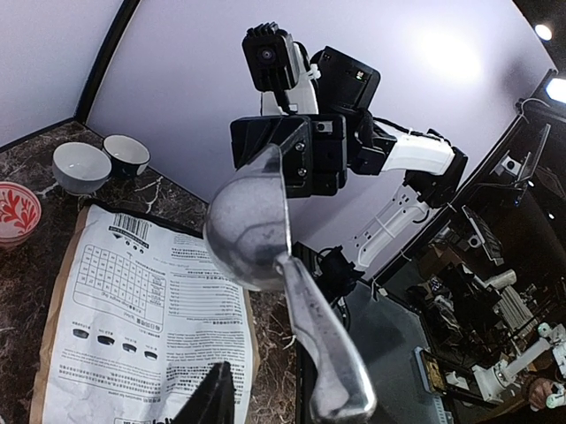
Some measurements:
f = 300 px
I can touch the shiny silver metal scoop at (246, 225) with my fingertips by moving 1.4 cm left, 3.5 cm up and 4.2 cm forward.
